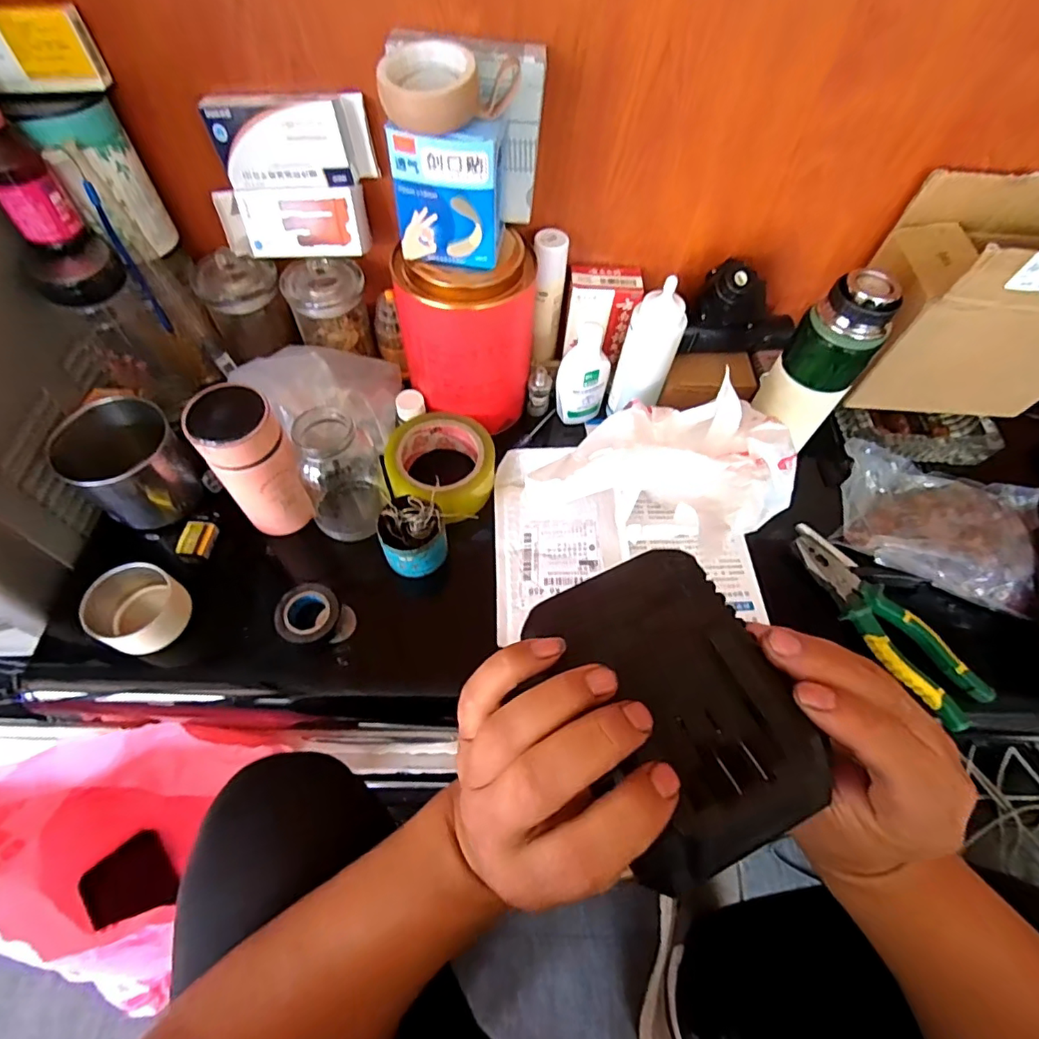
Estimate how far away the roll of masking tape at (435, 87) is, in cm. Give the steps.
Edges: (376, 87), (480, 87)
True size ≈ 6.8 cm
Apparent size = 480 - 376 = 104 px
Focal length ≈ 530 px
Distance from the camera = focal length × true size / apparent size = 530 × 6.8 / 104 = 34.7 cm
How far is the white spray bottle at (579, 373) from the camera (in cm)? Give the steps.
Edges: (596, 322), (570, 425)
True size ≈ 11.0 cm
Apparent size = √((596 - 570)² + (425 - 322)²) = 106 px
Distance from the camera = focal length × true size / apparent size = 530 × 11.0 / 106 = 55.0 cm
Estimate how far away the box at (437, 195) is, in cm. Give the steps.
Edges: (474, 121), (473, 269)
True size ≈ 11.4 cm
Apparent size = √((474 - 473)² + (269 - 121)²) = 148 px
Distance from the camera = focal length × true size / apparent size = 530 × 11.4 / 148 = 40.8 cm
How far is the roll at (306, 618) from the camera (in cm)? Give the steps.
Edges: (274, 613), (340, 613)
True size ≈ 5.6 cm
Apparent size = 340 - 274 = 66 px
Distance from the camera = focal length × true size / apparent size = 530 × 5.6 / 66 = 45.0 cm
